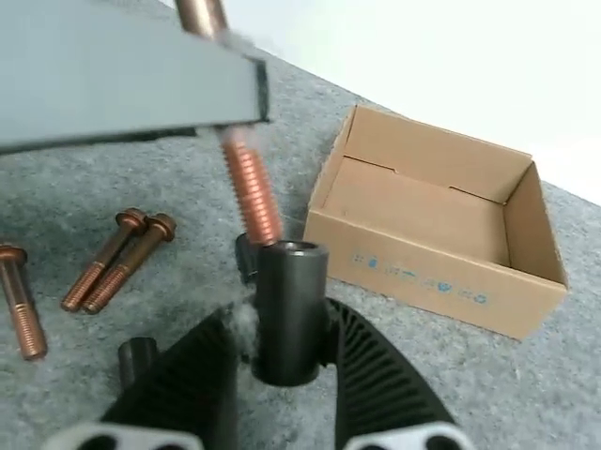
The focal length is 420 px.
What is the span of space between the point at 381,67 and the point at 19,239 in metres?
0.380

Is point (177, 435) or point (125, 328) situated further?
point (125, 328)

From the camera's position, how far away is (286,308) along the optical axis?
10.7 centimetres

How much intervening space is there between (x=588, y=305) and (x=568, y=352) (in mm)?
55

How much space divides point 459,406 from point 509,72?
0.318m

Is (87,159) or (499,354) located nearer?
(499,354)

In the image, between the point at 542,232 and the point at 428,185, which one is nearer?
the point at 542,232

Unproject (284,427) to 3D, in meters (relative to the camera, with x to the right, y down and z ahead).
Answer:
(-0.012, 0.095, 0.200)

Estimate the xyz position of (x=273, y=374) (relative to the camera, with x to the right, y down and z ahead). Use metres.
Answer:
(-0.009, 0.038, 0.109)

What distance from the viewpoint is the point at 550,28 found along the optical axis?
367 millimetres

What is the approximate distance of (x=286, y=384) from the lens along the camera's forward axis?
0.109m

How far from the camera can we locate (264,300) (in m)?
0.109

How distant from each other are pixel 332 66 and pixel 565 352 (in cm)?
38.2

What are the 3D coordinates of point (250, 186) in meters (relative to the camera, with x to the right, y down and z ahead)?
(-0.015, -0.010, 0.109)

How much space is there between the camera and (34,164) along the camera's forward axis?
1.016 ft

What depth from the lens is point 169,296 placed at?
244 millimetres

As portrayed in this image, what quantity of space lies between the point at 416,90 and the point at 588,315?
0.278m

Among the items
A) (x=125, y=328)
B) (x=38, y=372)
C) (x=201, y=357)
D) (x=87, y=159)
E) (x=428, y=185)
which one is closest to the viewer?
(x=201, y=357)

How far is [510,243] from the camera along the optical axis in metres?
0.328

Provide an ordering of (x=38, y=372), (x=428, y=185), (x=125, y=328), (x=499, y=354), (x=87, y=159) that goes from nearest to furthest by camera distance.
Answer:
1. (x=38, y=372)
2. (x=125, y=328)
3. (x=499, y=354)
4. (x=87, y=159)
5. (x=428, y=185)

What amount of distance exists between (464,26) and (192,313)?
1.181ft

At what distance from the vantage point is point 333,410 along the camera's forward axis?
0.690ft

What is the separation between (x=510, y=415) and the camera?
0.225 metres
